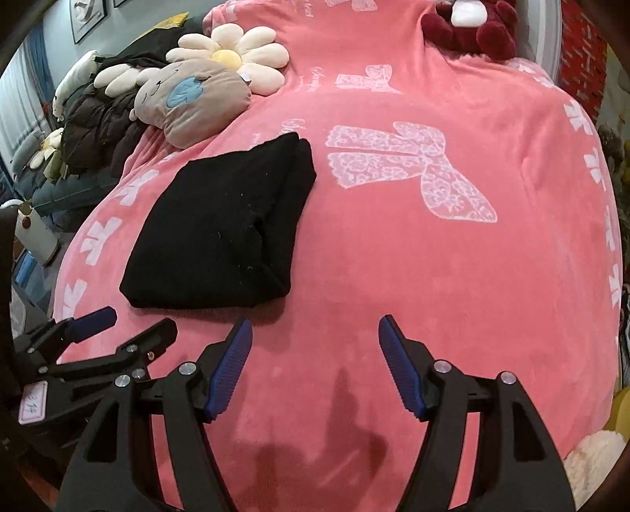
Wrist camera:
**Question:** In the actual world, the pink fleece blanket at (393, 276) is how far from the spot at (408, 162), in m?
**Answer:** 0.191 m

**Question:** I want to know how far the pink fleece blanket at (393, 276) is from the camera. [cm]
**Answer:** 20.5 cm

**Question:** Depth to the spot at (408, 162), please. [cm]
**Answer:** 30.7 cm

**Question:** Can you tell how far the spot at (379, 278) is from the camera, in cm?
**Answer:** 20.6 cm

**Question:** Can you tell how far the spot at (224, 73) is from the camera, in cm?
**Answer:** 51.9 cm

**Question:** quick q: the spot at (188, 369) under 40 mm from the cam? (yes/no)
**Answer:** no

